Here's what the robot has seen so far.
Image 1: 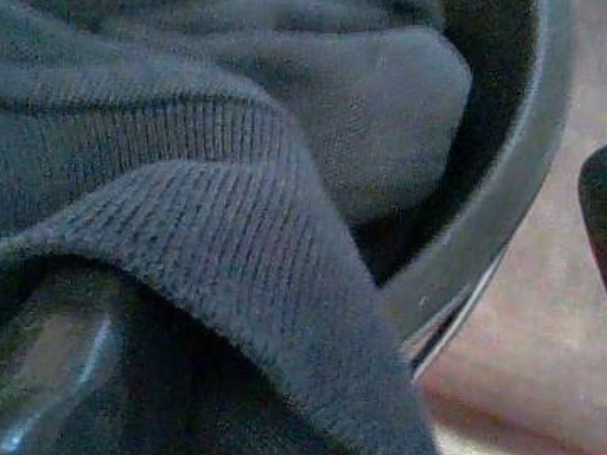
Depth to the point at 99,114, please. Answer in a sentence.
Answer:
The z-distance from the camera to the point at 99,114 is 94 millimetres.
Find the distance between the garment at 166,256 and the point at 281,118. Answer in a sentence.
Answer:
As the crow flies, the garment at 166,256 to the point at 281,118 is 39 millimetres.
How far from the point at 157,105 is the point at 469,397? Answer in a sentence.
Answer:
The straight-line distance between the point at 469,397 and the point at 157,105 is 549 millimetres.
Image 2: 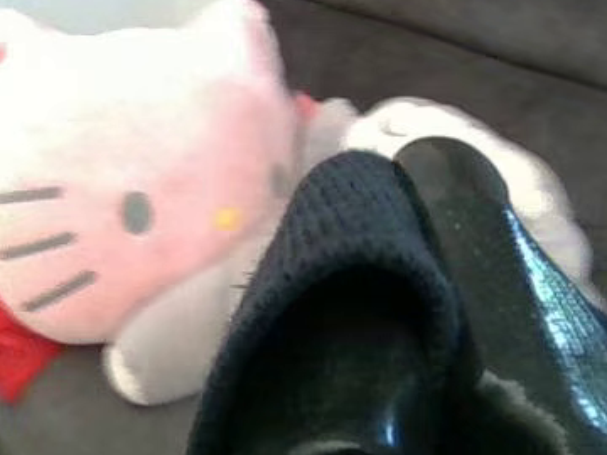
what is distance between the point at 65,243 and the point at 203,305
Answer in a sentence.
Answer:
A string stretched from the point at 65,243 to the point at 203,305 would measure 134 millimetres.
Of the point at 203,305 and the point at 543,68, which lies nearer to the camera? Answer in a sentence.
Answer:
Between the point at 203,305 and the point at 543,68, the lens is nearest to the point at 203,305.
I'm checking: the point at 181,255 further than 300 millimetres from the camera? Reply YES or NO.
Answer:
YES.
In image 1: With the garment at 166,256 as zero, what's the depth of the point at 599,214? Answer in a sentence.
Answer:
With the garment at 166,256 set to zero depth, the point at 599,214 sits at 33 millimetres.
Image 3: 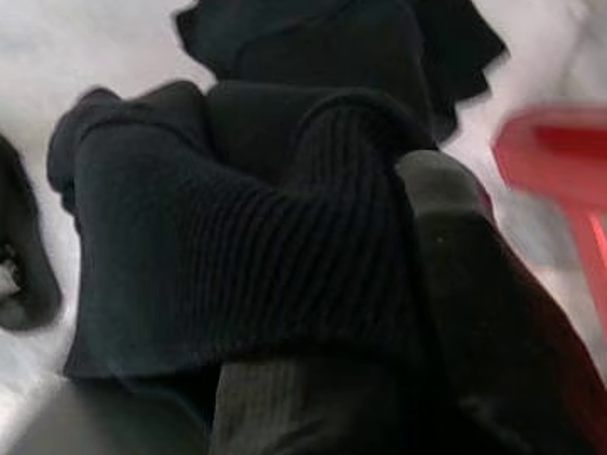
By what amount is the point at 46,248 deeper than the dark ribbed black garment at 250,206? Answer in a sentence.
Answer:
Seen from the camera, the point at 46,248 lies further off than the dark ribbed black garment at 250,206 by about 552 millimetres.
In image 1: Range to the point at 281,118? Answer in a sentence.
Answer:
The point at 281,118 appears at a camera distance of 95 millimetres.
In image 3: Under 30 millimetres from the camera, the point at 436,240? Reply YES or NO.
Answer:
NO.
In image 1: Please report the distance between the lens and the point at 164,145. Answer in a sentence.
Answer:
The point at 164,145 has a depth from the camera of 94 millimetres.
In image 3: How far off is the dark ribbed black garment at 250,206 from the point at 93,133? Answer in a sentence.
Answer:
The vector from the point at 93,133 to the dark ribbed black garment at 250,206 has a length of 52 millimetres.
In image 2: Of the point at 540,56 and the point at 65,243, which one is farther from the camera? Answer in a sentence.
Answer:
Between the point at 65,243 and the point at 540,56, the more distant from the lens is the point at 540,56.
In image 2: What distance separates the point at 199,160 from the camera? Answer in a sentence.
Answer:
The photo places the point at 199,160 at a depth of 663 millimetres.
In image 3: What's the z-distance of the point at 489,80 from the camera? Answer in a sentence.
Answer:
The point at 489,80 appears at a camera distance of 604 millimetres.
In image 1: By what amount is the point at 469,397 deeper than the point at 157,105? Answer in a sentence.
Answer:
Along the viewing axis, the point at 469,397 lies beyond the point at 157,105 by 500 millimetres.
